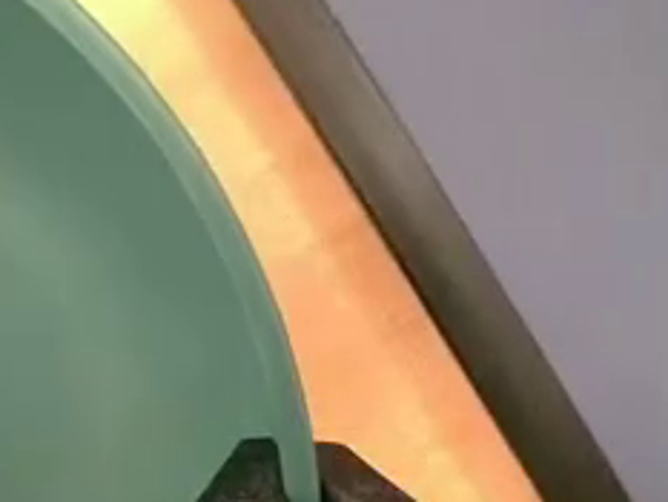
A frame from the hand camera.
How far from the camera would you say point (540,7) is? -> Roughly 34.7 cm from the viewpoint.
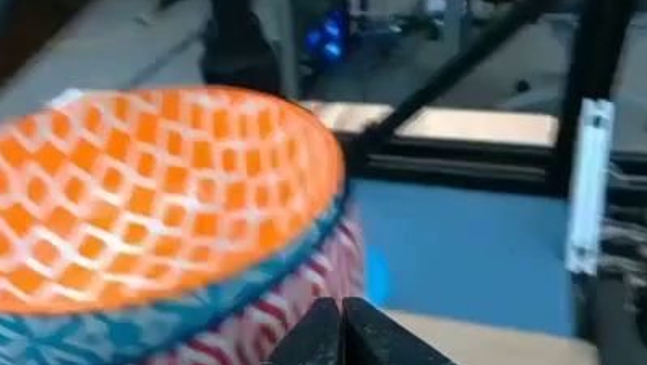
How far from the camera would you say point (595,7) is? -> Roughly 45.0 cm from the viewpoint.
